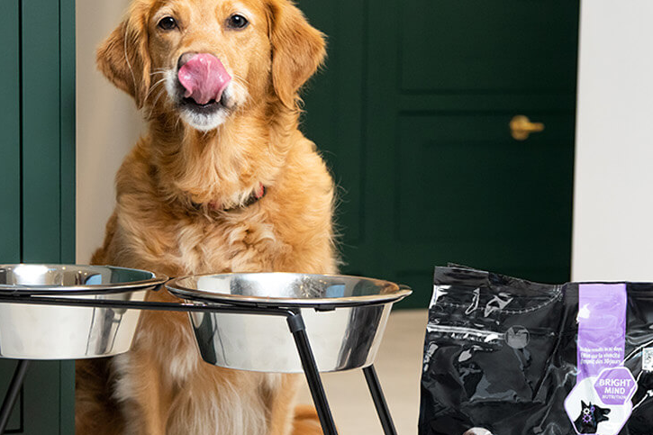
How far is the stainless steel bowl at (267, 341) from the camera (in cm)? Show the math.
Opposite edges: (166, 288), (411, 290)
Real size ≈ 26.5 cm
Size in the image = √((411 - 166)² + (290 - 288)²) = 245 px
Focal length ≈ 1030 px
Distance = focal length · real size / size in the image = 1030 · 26.5 / 245 = 111.4 cm
